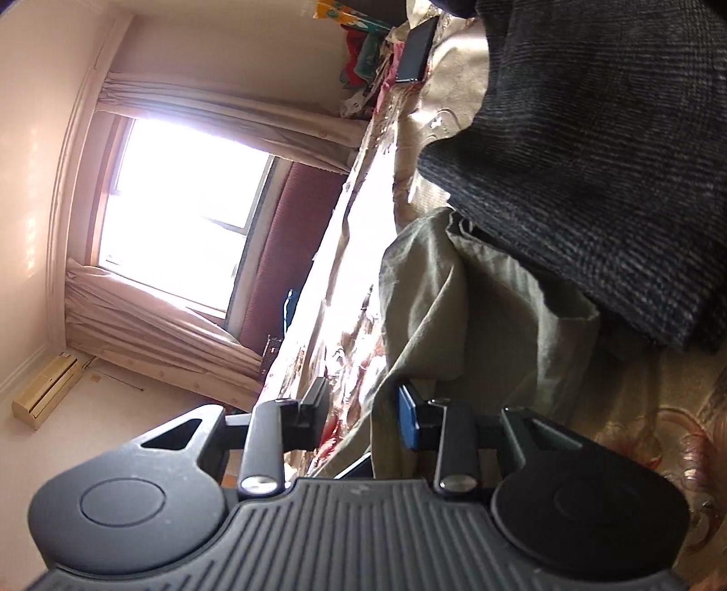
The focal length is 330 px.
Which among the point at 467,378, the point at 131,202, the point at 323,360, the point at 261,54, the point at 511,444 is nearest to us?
the point at 511,444

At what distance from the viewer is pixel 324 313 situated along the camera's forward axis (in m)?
0.677

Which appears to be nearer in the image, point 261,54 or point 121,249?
point 261,54

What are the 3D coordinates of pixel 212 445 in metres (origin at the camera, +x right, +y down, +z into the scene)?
(-0.035, 0.033, 0.070)

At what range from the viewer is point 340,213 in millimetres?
969

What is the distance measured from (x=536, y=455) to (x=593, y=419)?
70mm

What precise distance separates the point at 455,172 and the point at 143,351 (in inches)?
113.43

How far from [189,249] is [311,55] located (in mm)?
1702

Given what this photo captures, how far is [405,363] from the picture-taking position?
0.133 m

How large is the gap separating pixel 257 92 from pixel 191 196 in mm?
958

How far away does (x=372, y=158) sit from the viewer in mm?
652

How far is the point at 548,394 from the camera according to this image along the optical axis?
94mm

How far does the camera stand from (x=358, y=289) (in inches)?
18.84

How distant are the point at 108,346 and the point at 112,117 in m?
1.887

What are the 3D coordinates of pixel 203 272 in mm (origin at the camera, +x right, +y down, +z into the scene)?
(-1247, -266, 2517)

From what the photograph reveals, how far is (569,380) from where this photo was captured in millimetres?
89

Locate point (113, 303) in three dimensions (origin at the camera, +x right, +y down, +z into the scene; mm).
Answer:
(-1970, -25, 2203)

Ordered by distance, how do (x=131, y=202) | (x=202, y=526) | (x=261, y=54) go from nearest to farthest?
(x=202, y=526)
(x=261, y=54)
(x=131, y=202)

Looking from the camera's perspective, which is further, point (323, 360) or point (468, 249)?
point (323, 360)

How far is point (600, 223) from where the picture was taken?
0.241 feet

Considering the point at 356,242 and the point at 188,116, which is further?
the point at 188,116

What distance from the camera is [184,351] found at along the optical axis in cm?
236.7

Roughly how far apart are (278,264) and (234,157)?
887 millimetres
